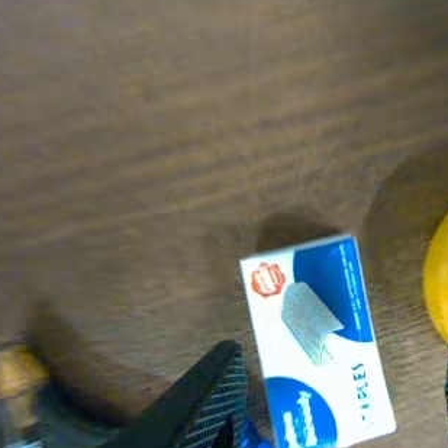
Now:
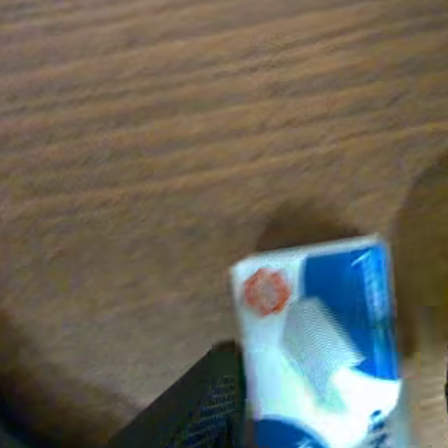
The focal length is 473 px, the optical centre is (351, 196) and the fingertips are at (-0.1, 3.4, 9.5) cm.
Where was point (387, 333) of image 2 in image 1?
[363, 306]
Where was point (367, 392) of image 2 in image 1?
[350, 350]
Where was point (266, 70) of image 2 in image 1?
[256, 110]
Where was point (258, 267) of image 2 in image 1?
[260, 262]
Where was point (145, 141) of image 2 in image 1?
[164, 172]
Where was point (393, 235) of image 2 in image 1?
[364, 231]
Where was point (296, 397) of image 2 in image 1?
[296, 358]
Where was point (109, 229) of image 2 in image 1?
[139, 243]
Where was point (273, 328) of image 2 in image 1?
[274, 307]
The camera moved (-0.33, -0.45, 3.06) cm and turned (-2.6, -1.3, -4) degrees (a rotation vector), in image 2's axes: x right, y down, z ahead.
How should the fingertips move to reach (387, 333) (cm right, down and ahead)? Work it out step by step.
Match in image 1: (363, 306)
Lens distortion: small
Without the rotation = (363, 306) rotated by (2.6, 1.3, 4) degrees = (367, 285)
Parallax in y = 285 - 333 = -48 px
Pixels from centre = 285 - 196 = 89 px
Depth = (focal length · move down - pixels from centre · move ahead) / parallax = (473 · (-0.45) - 89 · 3.06) / (-48) = (-212.85 - 272.34) / (-48) = -485.19 / (-48) = 10.1 cm
Right of the camera = (x - centre x) · depth / focal length = (387 - 351) · 10.1 / 473 = 0.8 cm
Down from the camera = (y - centre y) · depth / focal length = (333 - 196) · 10.1 / 473 = 2.9 cm
From the fingertips = (right, down, depth) - fingertips = (0.8, 2.9, 10.1) - (-0.1, 3.4, 9.5) = (0.9, -0.5, 0.6) cm
Between the fingers? maybe
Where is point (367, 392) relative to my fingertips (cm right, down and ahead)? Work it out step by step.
Match in image 1: (350, 350)
Lens distortion: small
Without the rotation = (350, 350) rotated by (2.6, 1.3, 4) degrees = (351, 327)
Parallax in y = 327 - 392 = -65 px
Pixels from centre = 327 - 196 = 131 px
Depth = (focal length · move down - pixels from centre · move ahead) / parallax = (473 · (-0.45) - 131 · 3.06) / (-65) = (-212.85 - 400.86) / (-65) = -613.71 / (-65) = 9.4 cm
Right of the camera = (x - centre x) · depth / focal length = (367 - 351) · 9.4 / 473 = 0.3 cm
Down from the camera = (y - centre y) · depth / focal length = (392 - 196) · 9.4 / 473 = 3.9 cm
From the fingertips = (right, down, depth) - fingertips = (0.3, 3.9, 9.4) - (-0.1, 3.4, 9.5) = (0.4, 0.5, -0.1) cm
Between the fingers? yes
